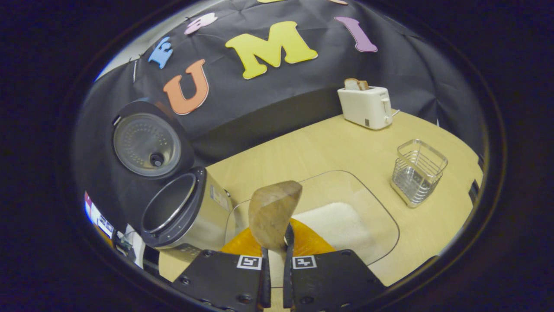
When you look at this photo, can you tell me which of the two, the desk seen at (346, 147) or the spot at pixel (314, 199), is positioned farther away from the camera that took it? The desk seen at (346, 147).
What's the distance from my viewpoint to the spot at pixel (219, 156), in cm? Approximately 80.2 cm.
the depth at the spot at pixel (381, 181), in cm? Approximately 26.5 cm.
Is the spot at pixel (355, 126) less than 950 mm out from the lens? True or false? True.
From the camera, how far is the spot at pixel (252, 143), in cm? Approximately 74.3 cm.
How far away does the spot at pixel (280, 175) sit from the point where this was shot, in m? Approximately 0.433 m.
